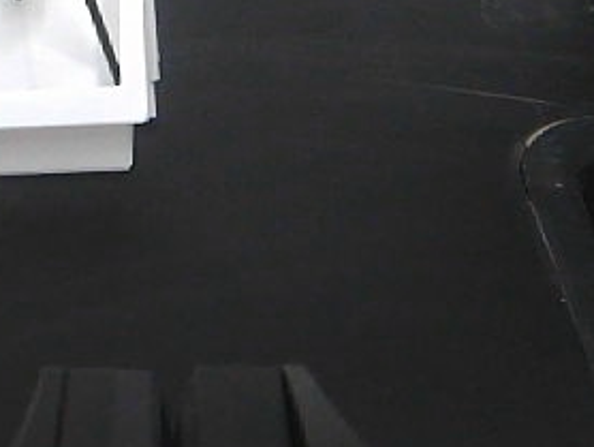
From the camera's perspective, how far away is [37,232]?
513mm

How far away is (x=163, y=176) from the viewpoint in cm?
54.3

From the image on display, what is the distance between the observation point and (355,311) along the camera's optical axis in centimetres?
48.5

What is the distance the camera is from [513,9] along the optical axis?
651 millimetres

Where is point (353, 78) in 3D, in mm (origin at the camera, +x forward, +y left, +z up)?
(603, -32, 82)

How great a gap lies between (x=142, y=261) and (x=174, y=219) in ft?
0.102

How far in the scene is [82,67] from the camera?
1.978 ft

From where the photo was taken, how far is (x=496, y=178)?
21.58 inches

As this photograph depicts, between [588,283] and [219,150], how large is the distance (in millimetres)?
191

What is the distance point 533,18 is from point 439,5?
0.054 metres

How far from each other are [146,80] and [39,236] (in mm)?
94

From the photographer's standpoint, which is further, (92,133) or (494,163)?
(494,163)

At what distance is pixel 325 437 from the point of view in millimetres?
102

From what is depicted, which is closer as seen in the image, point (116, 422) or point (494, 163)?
point (116, 422)

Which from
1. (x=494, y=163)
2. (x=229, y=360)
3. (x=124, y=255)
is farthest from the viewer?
(x=494, y=163)

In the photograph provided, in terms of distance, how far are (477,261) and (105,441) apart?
42.3cm

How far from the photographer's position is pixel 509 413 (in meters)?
0.452

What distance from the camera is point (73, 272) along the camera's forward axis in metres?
0.495

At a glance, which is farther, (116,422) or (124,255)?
(124,255)

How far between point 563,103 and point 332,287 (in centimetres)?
18.4

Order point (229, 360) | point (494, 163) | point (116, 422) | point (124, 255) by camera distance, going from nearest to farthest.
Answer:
1. point (116, 422)
2. point (229, 360)
3. point (124, 255)
4. point (494, 163)

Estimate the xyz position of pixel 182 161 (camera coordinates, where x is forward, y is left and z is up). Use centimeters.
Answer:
(55.1, 5.9, 3.2)

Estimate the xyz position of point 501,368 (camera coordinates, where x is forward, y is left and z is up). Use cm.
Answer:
(46.7, -8.5, -6.1)
